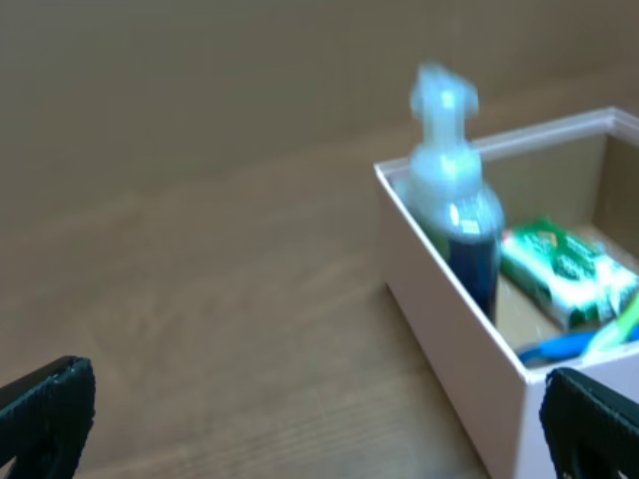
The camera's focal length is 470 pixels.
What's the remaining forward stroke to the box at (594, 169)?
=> 27 centimetres
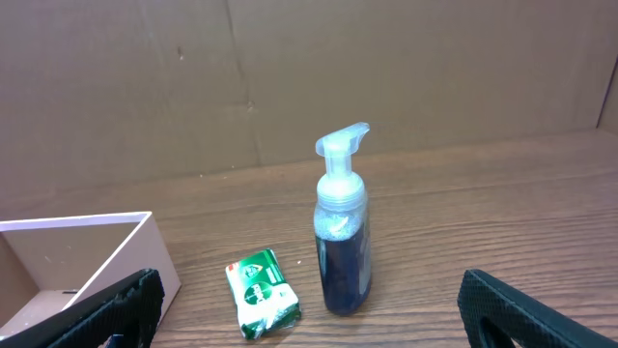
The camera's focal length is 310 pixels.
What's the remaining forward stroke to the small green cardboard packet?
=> 15 centimetres
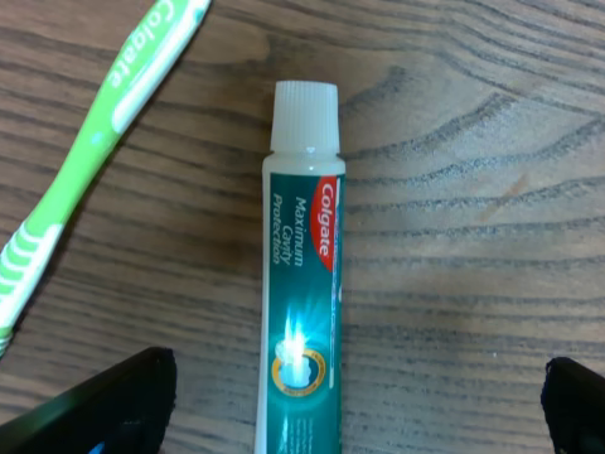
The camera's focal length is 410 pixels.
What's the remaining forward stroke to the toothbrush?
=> 5 centimetres
